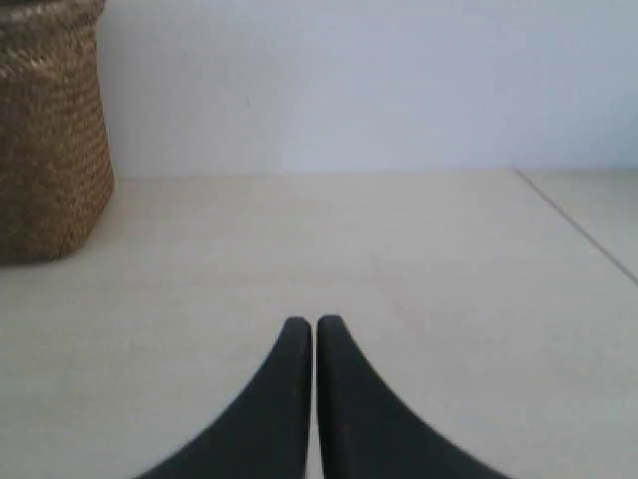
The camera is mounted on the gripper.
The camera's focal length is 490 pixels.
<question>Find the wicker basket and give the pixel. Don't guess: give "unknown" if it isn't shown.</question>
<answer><51, 134></answer>
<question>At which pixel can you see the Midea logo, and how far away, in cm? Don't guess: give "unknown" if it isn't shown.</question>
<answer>unknown</answer>
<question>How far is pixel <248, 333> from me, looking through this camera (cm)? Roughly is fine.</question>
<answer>42 cm.</answer>
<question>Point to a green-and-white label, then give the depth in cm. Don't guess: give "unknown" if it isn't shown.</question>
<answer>unknown</answer>
